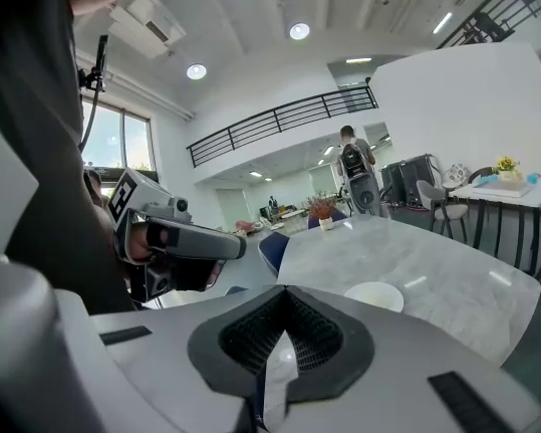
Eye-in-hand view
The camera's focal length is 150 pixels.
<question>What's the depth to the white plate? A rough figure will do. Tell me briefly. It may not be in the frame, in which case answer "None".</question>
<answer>0.3 m, roughly.</answer>
